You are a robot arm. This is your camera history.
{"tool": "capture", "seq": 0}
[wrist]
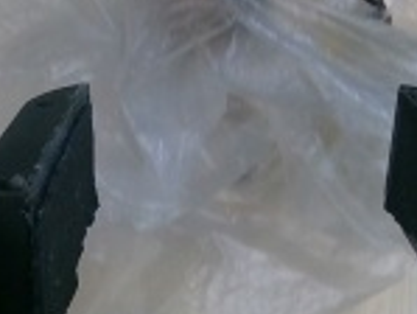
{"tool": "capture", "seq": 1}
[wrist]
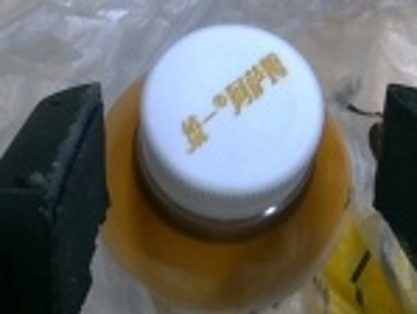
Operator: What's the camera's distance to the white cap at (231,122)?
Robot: 9.1 centimeters
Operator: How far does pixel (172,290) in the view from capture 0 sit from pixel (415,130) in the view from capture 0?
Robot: 18.1 centimeters
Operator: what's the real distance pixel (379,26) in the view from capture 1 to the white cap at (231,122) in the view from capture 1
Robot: 20.6 centimeters
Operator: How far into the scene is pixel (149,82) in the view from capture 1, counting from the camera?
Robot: 8.2 centimeters
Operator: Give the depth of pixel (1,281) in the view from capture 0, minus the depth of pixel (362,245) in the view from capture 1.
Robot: -15.5 centimeters
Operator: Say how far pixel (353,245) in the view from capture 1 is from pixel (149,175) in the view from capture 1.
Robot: 15.6 centimeters
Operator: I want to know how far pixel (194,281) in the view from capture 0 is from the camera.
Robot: 26.1 centimeters
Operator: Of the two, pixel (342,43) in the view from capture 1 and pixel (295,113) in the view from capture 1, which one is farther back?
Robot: pixel (342,43) in the view from capture 1
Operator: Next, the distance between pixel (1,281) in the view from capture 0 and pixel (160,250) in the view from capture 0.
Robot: 19.4 centimeters
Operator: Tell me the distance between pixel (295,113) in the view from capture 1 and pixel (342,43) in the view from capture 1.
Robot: 19.9 centimeters
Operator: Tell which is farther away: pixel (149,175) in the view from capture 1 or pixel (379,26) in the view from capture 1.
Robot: pixel (379,26) in the view from capture 1
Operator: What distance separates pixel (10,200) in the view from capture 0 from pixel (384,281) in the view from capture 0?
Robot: 22.1 centimeters
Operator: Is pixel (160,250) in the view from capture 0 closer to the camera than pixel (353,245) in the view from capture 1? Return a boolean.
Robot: false
